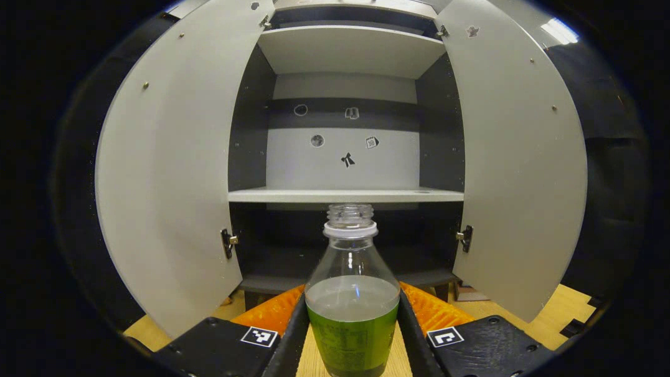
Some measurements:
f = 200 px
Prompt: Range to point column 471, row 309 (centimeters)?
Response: 34.2cm

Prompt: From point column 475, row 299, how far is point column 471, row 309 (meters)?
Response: 0.047m

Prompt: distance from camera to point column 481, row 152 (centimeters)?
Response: 29.3cm

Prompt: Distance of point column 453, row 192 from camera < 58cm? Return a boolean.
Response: true

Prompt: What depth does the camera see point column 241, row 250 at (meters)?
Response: 0.380m

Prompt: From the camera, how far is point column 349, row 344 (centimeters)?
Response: 9.2cm

